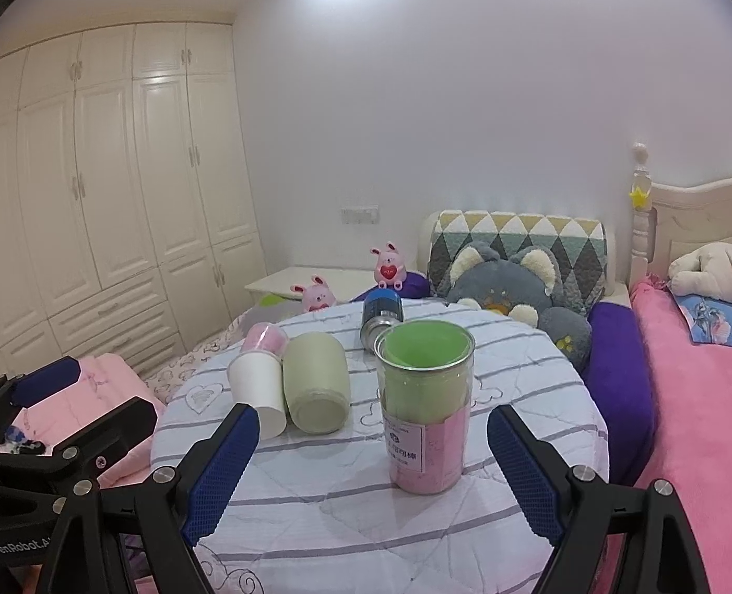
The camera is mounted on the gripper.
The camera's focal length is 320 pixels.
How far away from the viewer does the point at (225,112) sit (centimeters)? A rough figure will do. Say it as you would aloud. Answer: One hundred eighty-two centimetres
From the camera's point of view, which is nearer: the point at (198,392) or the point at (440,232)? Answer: The point at (198,392)
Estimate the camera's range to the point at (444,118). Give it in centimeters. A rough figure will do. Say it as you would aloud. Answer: One hundred fifteen centimetres
